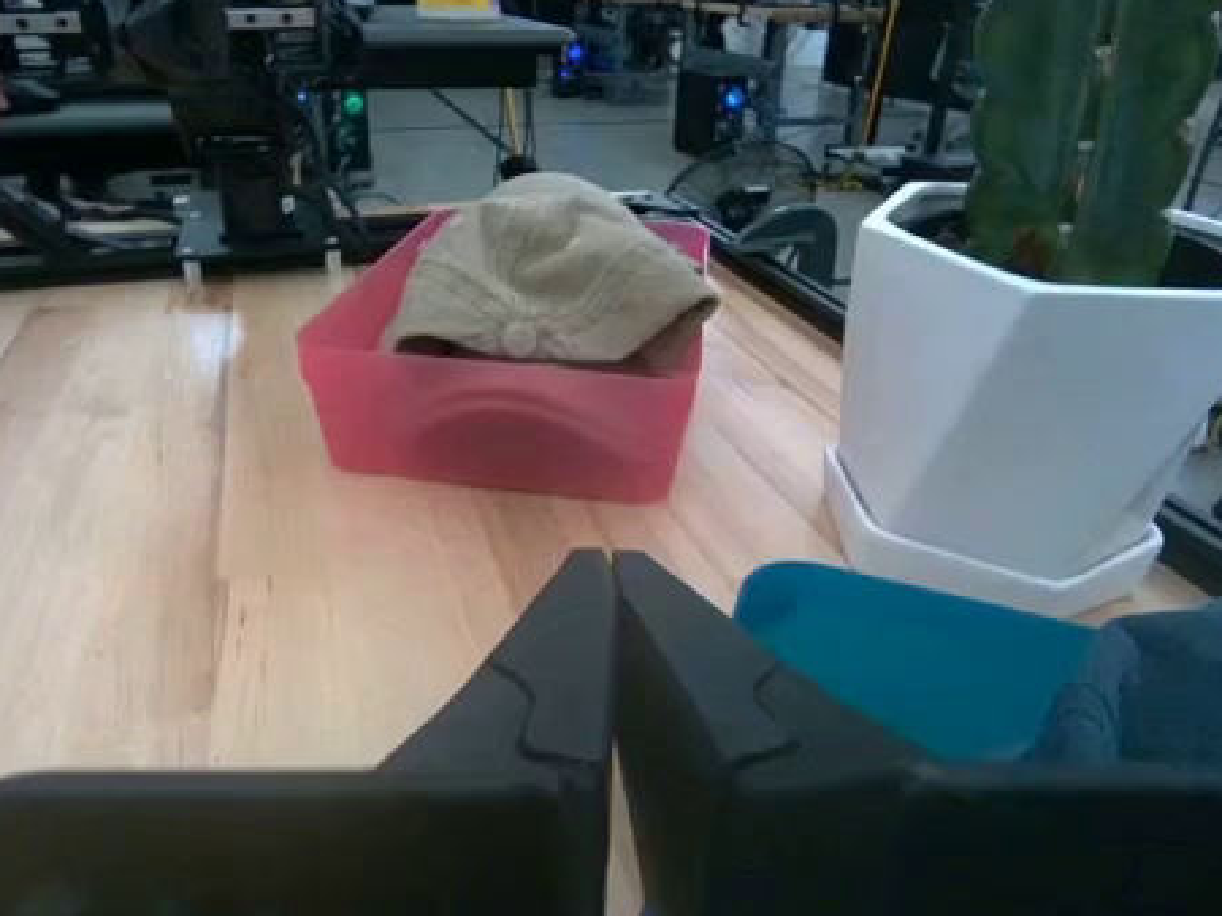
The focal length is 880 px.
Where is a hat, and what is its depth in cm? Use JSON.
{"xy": [551, 266], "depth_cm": 42.3}
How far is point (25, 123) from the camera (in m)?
0.991
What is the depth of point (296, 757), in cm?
27.5
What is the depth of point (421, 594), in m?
0.350
